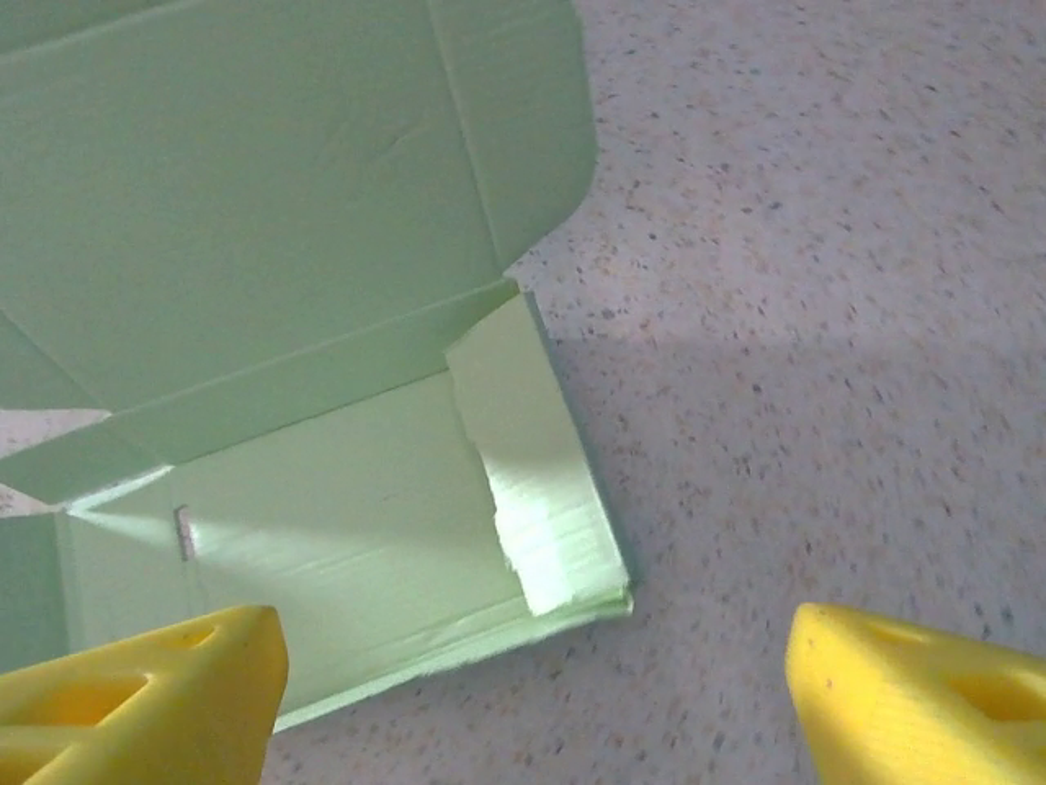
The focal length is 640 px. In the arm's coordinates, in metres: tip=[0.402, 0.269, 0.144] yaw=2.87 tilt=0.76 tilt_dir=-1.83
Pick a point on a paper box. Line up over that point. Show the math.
Paper box: at (270, 203)
Where the gripper would land: (540, 616)
Error right in the image ≈ -0.071 m
Error up in the image ≈ 0.108 m
Image right, in the arm's axes = (cos(yaw), sin(yaw)) = (cos(2.87), sin(2.87)) = (-0.963, 0.268)
Image up, in the arm's axes = (-sin(yaw), cos(yaw)) = (-0.268, -0.963)
Move = error right × image right + error up × image up = -0.071 × (-0.963, 0.268) + 0.108 × (-0.268, -0.963) = (0.039, -0.123) m
Goal = tip + move = (0.402, 0.269) + (0.039, -0.123) = (0.441, 0.146) m
Distance to move = √(0.039² + (-0.123)²) = 0.129 m
Lined up to begin with (within 0.02 m)? 0.129 ≥ 0.02, so no
